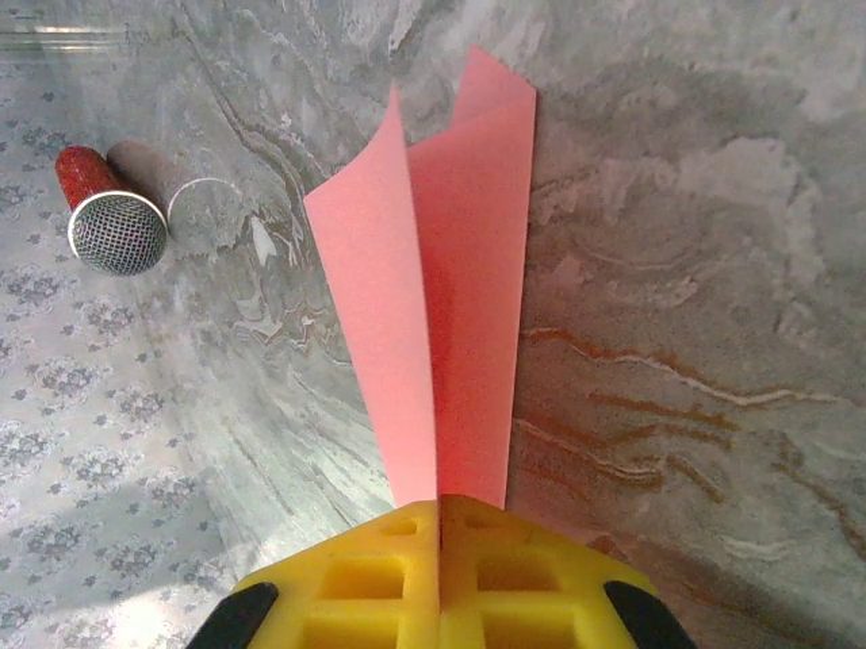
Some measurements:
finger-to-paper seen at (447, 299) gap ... 4.1 cm
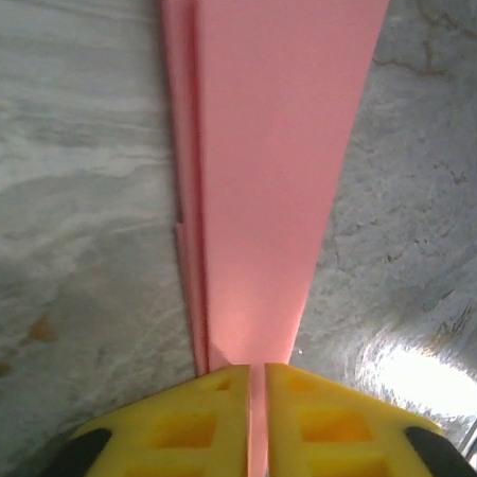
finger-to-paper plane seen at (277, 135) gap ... 5.6 cm
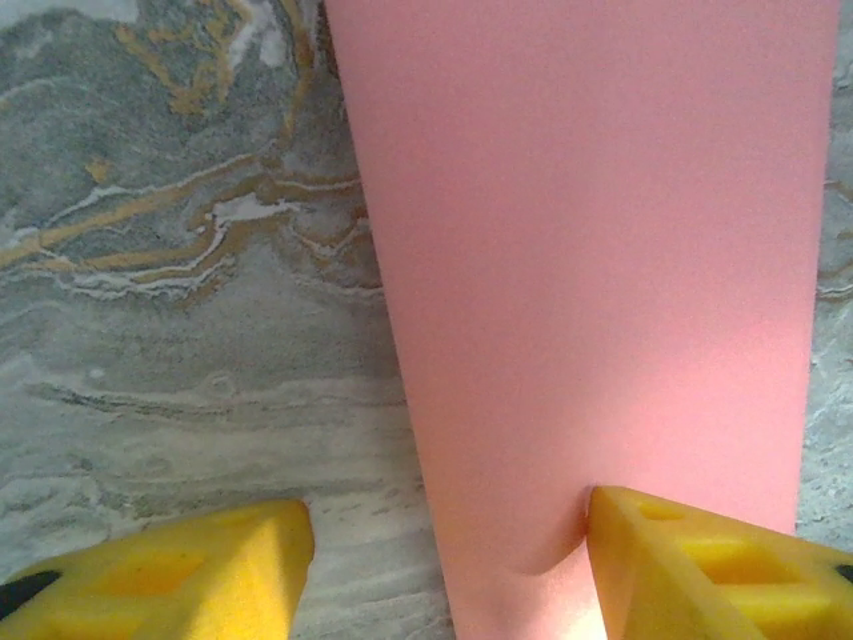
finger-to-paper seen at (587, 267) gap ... 5.1 cm
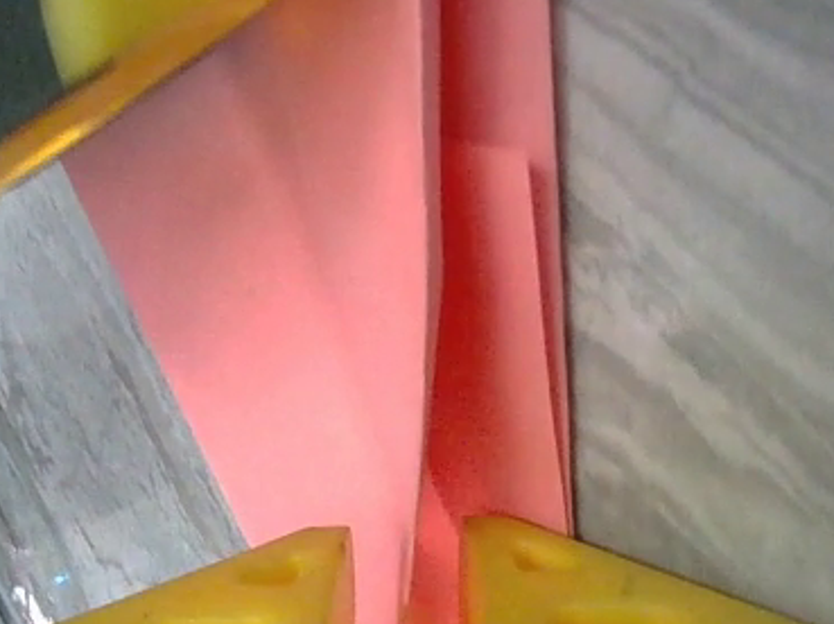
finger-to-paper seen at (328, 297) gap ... 3.2 cm
